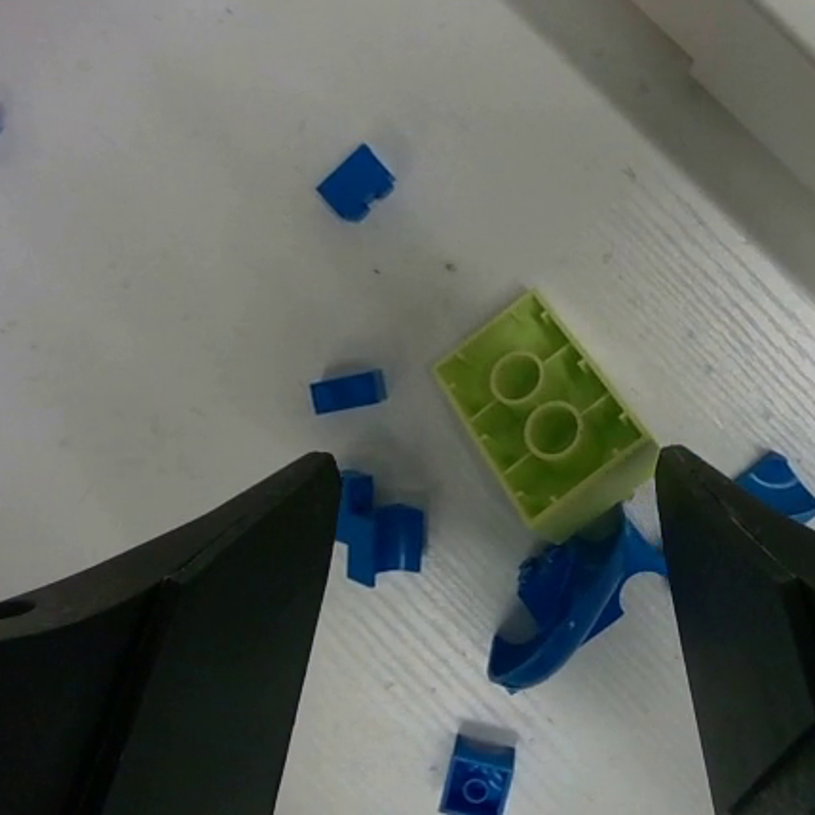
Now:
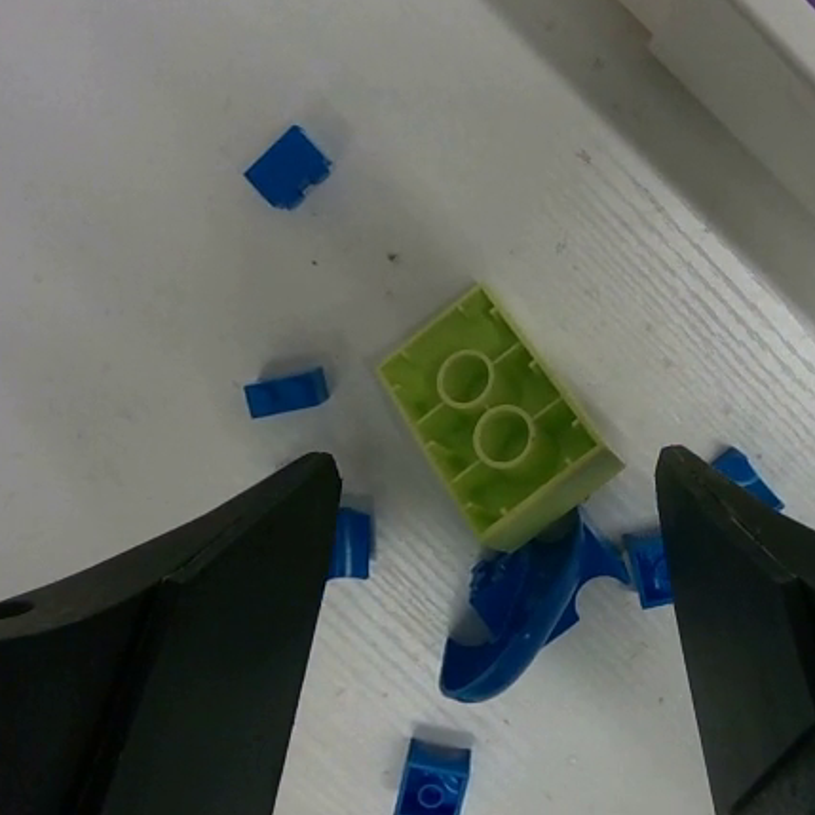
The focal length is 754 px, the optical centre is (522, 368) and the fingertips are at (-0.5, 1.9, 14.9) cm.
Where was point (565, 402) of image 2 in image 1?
[612, 397]
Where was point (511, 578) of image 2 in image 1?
[558, 571]
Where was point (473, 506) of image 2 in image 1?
[524, 495]
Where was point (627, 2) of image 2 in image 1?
[670, 31]
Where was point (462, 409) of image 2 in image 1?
[514, 405]
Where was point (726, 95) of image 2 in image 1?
[765, 113]
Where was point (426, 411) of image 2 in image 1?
[480, 408]
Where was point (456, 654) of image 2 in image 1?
[503, 649]
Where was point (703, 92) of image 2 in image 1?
[744, 112]
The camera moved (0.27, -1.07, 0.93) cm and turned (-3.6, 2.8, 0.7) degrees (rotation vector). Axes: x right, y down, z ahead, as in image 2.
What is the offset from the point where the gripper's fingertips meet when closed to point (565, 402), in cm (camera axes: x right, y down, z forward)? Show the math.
Match in image 1: (612, 397)
Lens distortion: small
With the camera's turn undone = (612, 397) rotated by (3.6, -2.8, -0.7) degrees = (575, 349)
Parallax in y = 349 - 402 = -53 px
Pixels from centre = 349 - 368 = -19 px
Depth = (focal length · move down - pixels from centre · move ahead) / parallax = (754 · (-1.07) - (-19) · 0.93) / (-53) = (-806.78 - (-17.67)) / (-53) = -789.11 / (-53) = 14.9 cm
Right of the camera = (x - centre x) · depth / focal length = (565 - 522) · 14.9 / 754 = 0.8 cm
Down from the camera = (y - centre y) · depth / focal length = (402 - 368) · 14.9 / 754 = 0.7 cm
Offset = (right, down, depth) - fingertips = (0.8, 0.7, 14.9) - (-0.5, 1.9, 14.9) = (1.3, -1.2, 0.0) cm
Would closing now pinch that exact spot? maybe
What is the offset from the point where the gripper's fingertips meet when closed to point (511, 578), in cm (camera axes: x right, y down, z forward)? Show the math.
Match in image 1: (558, 571)
Lens distortion: small
With the camera's turn undone = (558, 571) rotated by (3.6, -2.8, -0.7) degrees = (523, 521)
Parallax in y = 521 - 578 = -57 px
Pixels from centre = 521 - 368 = 153 px
Depth = (focal length · move down - pixels from centre · move ahead) / parallax = (754 · (-1.07) - 153 · 0.93) / (-57) = (-806.78 - 142.29) / (-57) = -949.07 / (-57) = 16.7 cm
Right of the camera = (x - centre x) · depth / focal length = (511 - 522) · 16.7 / 754 = -0.2 cm
Down from the camera = (y - centre y) · depth / focal length = (578 - 368) · 16.7 / 754 = 4.7 cm
Offset = (right, down, depth) - fingertips = (-0.2, 4.7, 16.7) - (-0.5, 1.9, 14.9) = (0.3, 2.8, 1.8) cm
Would closing now pinch that exact spot? no
